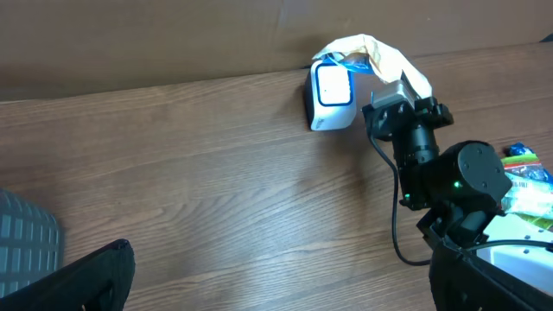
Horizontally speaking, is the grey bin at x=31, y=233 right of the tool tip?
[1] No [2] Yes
1
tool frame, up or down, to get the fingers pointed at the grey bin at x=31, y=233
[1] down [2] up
1
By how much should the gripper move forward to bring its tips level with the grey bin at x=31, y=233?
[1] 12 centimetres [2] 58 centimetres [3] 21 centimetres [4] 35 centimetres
3
